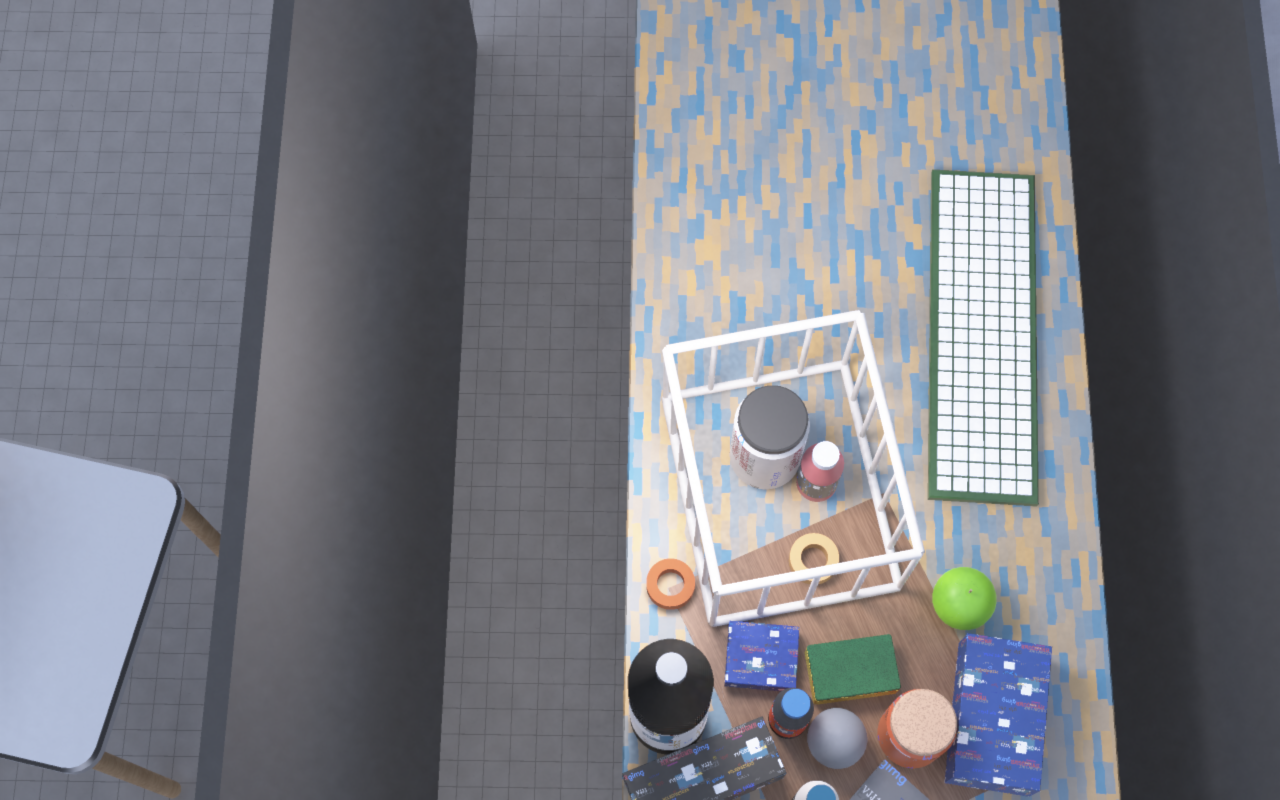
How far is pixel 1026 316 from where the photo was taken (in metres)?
2.066

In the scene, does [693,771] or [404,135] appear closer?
[693,771]

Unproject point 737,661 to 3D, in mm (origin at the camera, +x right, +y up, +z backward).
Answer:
(111, -298, -1916)

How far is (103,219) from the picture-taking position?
309.0 cm

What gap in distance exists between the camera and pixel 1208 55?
2055 mm

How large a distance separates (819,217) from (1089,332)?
68.1 cm

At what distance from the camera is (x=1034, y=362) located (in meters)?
2.049

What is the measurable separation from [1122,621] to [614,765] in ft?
2.832

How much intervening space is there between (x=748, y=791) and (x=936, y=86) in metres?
0.940

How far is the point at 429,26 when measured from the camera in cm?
253.9

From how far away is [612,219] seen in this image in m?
3.084

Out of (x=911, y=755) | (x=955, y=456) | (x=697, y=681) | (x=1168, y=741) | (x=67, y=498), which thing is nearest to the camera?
(x=697, y=681)

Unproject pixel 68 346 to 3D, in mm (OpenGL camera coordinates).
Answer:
(-1023, 96, -3008)

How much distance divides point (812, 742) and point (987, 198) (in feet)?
2.381

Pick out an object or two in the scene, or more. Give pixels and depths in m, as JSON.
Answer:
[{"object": "bottle", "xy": [669, 695], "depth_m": 1.658}, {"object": "jar", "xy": [769, 437], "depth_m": 1.878}]

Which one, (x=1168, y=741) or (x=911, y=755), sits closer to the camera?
(x=911, y=755)

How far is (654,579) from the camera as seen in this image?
1.957 m

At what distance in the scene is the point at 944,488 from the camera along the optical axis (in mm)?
1994
